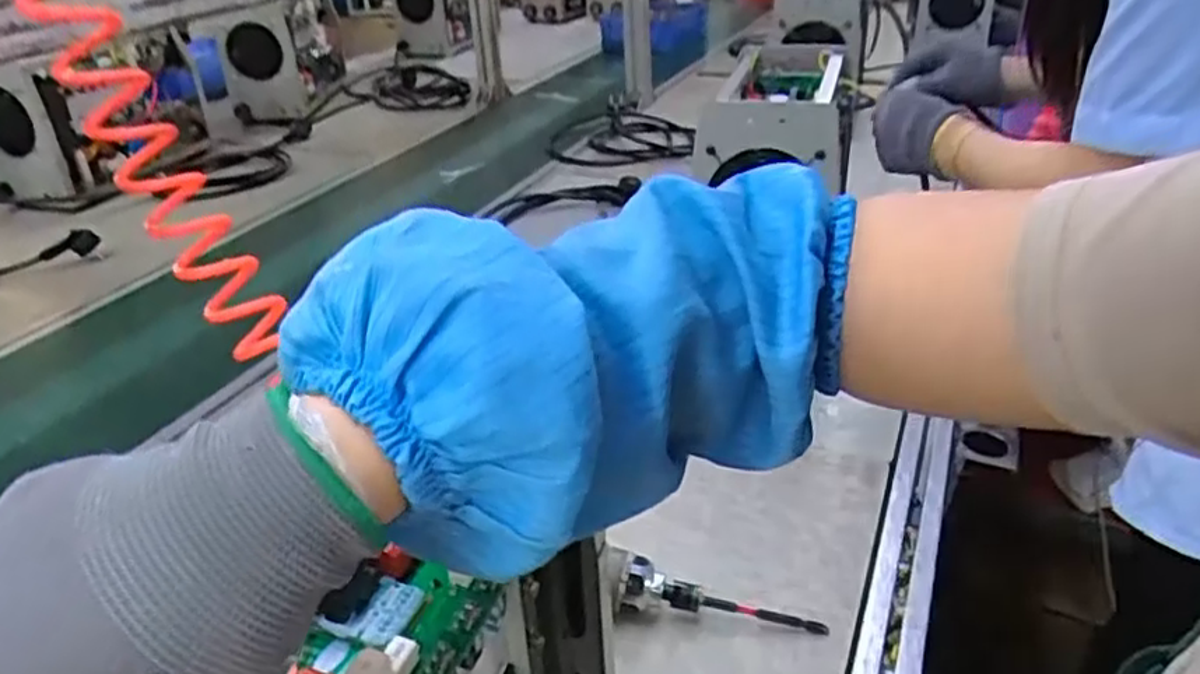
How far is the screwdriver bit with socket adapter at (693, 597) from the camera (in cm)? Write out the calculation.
Edge pixels: (621, 585), (828, 627)
True size ≈ 14.2 cm
Size in the image = √((828 - 621)² + (627 - 585)²) = 211 px
Focal length ≈ 860 px
Distance = focal length × true size / size in the image = 860 × 14.2 / 211 = 57.9 cm
